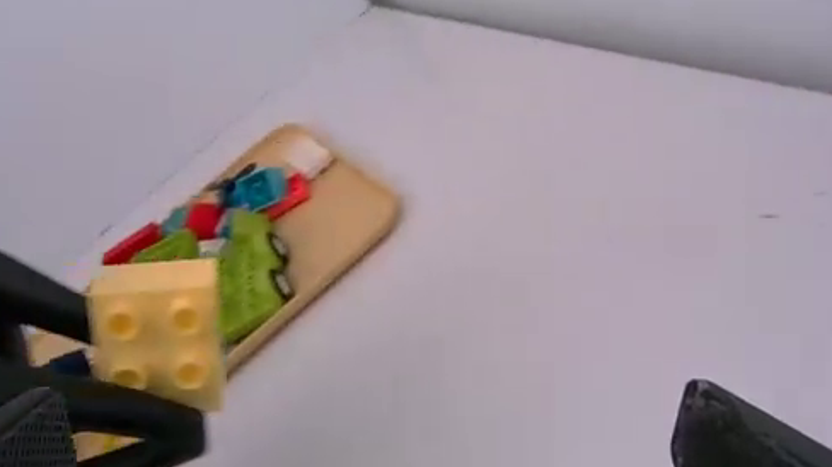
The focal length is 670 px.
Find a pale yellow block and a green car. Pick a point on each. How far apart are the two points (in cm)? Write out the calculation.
Pale yellow block: pixel (152, 311), depth ≈ 17.6 cm
Green car: pixel (254, 288), depth ≈ 48.5 cm
Gap across the image ≈ 5.1 cm
Depth gap = 48.5 − 17.6 = 30.9 cm
Total distance = √(gap across the image² + depth gap²) = √(5.1² + 30.9²) = 31.3 cm
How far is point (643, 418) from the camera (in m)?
0.295
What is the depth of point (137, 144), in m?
0.765
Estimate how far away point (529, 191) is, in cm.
44.9
